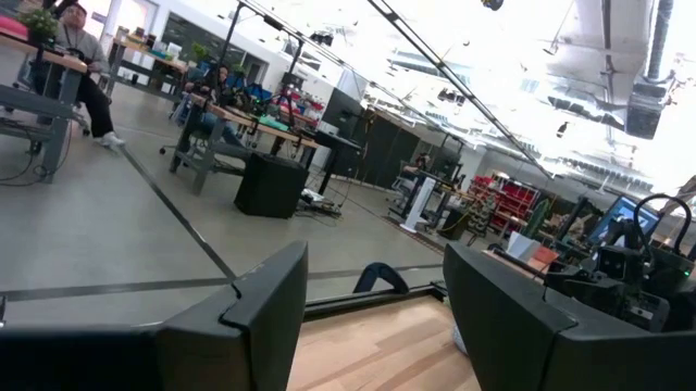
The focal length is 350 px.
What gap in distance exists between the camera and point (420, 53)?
474.6 centimetres

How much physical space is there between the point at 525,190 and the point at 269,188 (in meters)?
3.29

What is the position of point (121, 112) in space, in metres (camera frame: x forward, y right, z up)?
(4.067, -2.679, 1.007)

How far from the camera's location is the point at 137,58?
3773mm

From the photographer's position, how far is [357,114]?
4.63 meters

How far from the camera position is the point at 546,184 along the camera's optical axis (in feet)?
15.16

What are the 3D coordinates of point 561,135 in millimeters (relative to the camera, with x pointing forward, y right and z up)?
(4490, 2708, 817)

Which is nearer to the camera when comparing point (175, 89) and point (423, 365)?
point (423, 365)

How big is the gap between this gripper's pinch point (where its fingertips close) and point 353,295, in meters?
0.49

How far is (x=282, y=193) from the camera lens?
319.4cm

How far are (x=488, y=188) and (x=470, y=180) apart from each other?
0.30 metres

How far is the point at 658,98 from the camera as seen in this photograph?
3.29 m

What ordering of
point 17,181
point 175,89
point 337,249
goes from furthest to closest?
point 175,89, point 337,249, point 17,181

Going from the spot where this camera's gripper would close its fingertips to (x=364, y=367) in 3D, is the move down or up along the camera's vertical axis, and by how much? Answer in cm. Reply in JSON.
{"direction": "down", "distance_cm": 18.9}

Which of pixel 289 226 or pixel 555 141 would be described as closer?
pixel 289 226

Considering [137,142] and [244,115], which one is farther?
[137,142]

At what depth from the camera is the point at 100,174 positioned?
2.69 meters

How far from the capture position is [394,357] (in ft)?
1.57

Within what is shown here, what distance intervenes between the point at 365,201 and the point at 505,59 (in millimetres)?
2523

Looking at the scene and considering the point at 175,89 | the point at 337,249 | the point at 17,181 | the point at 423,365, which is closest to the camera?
the point at 423,365

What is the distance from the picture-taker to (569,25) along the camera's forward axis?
3378 millimetres

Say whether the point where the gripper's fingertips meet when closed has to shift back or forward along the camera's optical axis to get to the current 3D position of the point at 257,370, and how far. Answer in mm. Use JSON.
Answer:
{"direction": "back", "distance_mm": 46}

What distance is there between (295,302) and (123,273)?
195.1 centimetres

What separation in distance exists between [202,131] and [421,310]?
2.85 meters

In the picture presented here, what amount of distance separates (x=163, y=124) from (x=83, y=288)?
3.44 m

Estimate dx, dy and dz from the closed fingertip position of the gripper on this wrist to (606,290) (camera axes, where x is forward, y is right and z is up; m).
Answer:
(0.404, 0.367, -0.117)

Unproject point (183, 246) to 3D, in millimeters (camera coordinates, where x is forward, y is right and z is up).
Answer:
(2152, -1030, -291)
